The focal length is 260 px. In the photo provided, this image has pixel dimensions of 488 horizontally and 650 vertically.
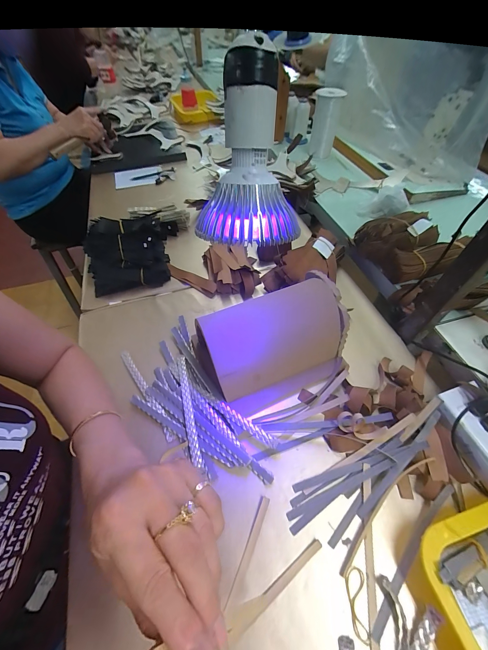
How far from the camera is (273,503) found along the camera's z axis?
31.9 cm

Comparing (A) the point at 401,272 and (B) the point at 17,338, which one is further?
(A) the point at 401,272

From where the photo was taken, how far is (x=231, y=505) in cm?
32.3

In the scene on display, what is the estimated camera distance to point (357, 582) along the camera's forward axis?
27.6cm

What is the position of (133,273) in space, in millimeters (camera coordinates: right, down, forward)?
(-222, -103, 530)

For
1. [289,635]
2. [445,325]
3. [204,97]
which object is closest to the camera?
[289,635]

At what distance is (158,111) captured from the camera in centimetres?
97.5

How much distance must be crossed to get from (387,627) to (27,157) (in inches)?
44.86

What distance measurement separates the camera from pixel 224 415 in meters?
0.36

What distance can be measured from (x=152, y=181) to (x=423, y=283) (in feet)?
2.40

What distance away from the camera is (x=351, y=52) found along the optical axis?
0.64 m

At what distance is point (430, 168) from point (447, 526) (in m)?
0.76

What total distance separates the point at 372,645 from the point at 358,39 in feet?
3.40

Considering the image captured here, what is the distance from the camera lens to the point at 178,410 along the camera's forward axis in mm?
373

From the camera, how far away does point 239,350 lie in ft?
1.18

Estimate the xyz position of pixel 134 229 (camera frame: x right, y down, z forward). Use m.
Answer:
(-0.216, -0.189, 0.525)

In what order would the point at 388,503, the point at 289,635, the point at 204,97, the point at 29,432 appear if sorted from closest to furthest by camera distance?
the point at 29,432 → the point at 289,635 → the point at 388,503 → the point at 204,97

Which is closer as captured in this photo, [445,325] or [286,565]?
[286,565]

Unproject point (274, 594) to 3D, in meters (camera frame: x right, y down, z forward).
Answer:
(0.032, 0.277, 0.272)

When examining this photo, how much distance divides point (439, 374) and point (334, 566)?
32.3 cm

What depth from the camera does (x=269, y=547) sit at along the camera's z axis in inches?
11.60

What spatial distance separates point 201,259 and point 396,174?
1.697 feet
